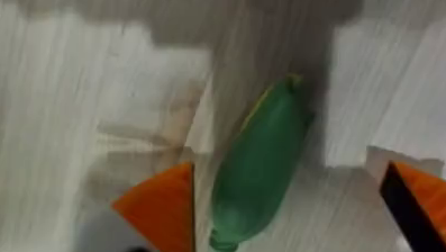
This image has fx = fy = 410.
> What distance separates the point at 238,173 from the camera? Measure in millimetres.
187 millimetres.
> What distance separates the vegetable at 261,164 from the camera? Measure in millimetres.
184 millimetres.
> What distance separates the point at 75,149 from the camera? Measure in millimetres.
210 millimetres.
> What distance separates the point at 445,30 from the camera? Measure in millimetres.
212 millimetres.
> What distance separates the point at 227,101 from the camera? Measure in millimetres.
211 millimetres.
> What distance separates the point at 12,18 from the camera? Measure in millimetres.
197 millimetres.
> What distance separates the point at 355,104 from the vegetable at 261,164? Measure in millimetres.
66 millimetres.
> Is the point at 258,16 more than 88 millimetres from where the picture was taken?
Yes.
